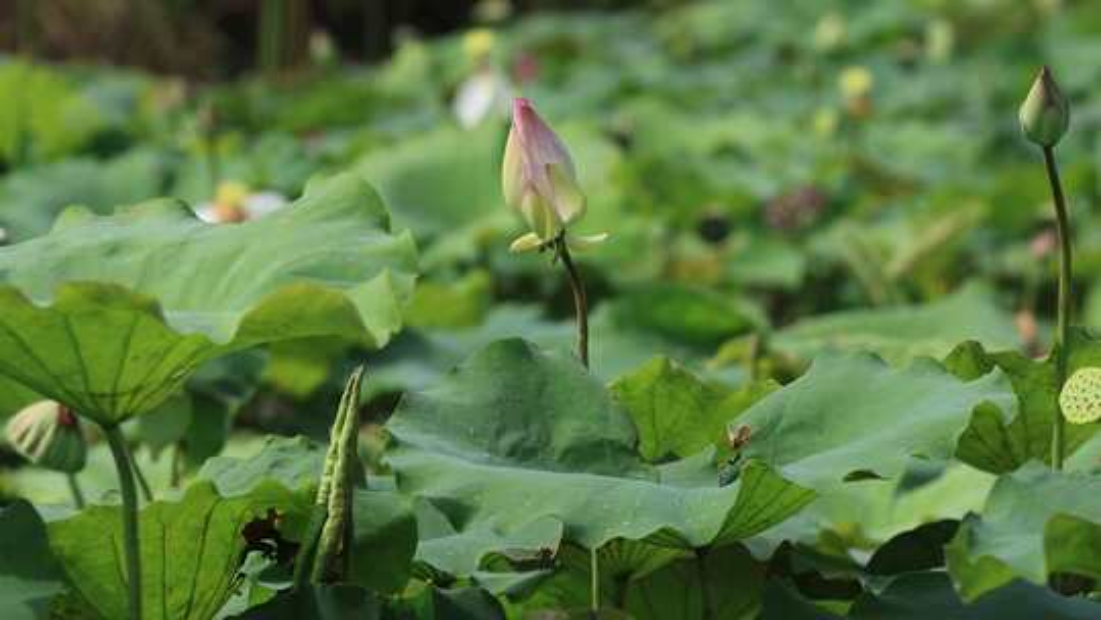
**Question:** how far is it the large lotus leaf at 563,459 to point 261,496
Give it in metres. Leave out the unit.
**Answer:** 0.22

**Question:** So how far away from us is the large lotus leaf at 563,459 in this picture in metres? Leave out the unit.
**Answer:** 2.45

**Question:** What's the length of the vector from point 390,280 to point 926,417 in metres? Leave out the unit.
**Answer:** 0.38

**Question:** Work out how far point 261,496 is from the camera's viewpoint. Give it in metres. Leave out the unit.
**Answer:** 2.38

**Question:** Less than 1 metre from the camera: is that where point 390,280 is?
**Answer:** No.

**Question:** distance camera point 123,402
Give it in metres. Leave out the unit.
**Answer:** 2.33

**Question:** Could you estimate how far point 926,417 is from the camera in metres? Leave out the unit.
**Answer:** 2.37

